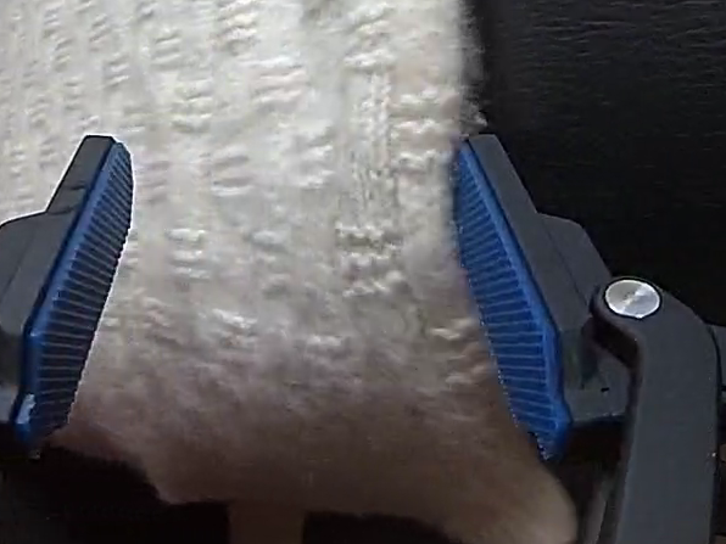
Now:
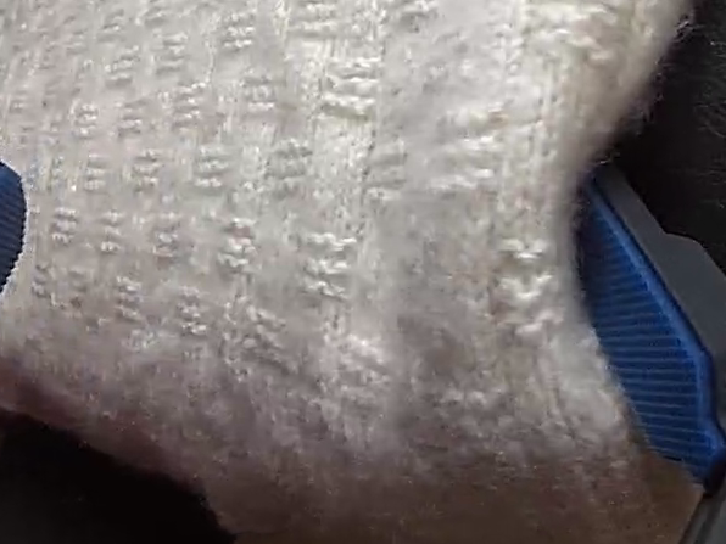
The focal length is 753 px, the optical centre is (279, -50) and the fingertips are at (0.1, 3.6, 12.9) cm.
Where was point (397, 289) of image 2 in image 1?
[246, 268]
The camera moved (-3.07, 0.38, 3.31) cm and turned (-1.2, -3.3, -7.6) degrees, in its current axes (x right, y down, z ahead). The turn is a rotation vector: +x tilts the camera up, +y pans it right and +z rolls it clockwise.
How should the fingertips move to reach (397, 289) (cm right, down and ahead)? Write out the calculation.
Match in image 1: (246, 268)
Lens distortion: too large to triangulate
Depth by eye ~ 11.2 cm
Right of the camera ~ 1.9 cm
Down from the camera ~ 5.5 cm
From the fingertips = (right, down, depth) - fingertips = (1.9, 5.5, 11.2) - (0.1, 3.6, 12.9) = (1.8, 1.9, -1.7) cm
If I closed now, would that point be between the fingertips? maybe
